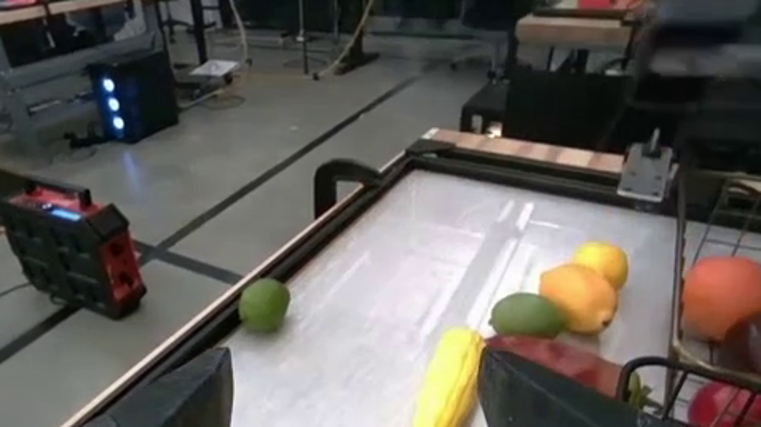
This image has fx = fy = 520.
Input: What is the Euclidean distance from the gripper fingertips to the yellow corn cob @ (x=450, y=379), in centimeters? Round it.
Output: roughly 30 cm
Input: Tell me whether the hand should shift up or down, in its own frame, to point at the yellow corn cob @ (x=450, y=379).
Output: Go down.
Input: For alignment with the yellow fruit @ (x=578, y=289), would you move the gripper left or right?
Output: I'm going with right.
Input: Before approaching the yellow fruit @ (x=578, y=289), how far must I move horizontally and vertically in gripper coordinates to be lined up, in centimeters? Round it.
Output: It's 23 cm to the right and 10 cm down in the gripper's frame.
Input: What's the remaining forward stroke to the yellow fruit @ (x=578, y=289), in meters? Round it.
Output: About 0.33 m.
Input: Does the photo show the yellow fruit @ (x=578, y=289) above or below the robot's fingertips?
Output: In the photo, the yellow fruit @ (x=578, y=289) is above the robot's fingertips.
